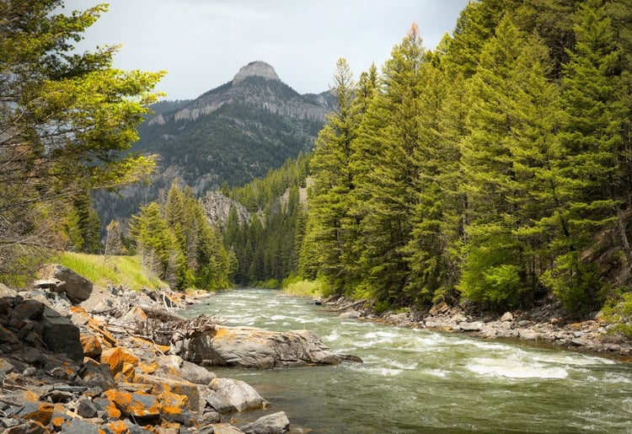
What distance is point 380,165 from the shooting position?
3216 centimetres

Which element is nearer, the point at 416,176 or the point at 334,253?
the point at 416,176

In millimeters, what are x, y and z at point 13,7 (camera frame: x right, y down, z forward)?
(-6055, -4194, 8609)

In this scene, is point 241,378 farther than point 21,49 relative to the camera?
Yes

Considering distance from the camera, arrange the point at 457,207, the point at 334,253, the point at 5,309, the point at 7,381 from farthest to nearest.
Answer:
the point at 334,253 → the point at 457,207 → the point at 5,309 → the point at 7,381

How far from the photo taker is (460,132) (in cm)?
2784

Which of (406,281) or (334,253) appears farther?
(334,253)

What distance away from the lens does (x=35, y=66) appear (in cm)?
928

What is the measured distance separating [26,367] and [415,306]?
24.0m

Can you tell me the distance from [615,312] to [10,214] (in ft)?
66.0

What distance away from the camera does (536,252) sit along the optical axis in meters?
21.0

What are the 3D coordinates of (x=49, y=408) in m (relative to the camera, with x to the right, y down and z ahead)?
(-3.56, 2.55, 5.75)

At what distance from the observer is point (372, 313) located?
97.9 ft

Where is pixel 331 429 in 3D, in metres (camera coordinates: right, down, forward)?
(0.30, 4.03, 8.18)

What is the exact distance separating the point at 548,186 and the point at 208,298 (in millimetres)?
48737

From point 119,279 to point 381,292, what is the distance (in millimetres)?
20407

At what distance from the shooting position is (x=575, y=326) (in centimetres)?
1812

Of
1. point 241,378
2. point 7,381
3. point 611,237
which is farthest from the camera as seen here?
point 611,237

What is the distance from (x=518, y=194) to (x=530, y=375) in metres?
13.6

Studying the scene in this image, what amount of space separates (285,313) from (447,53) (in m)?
32.6

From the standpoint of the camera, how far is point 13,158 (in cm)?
773

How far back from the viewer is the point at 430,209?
2592 cm

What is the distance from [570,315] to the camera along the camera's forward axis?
19.4 m
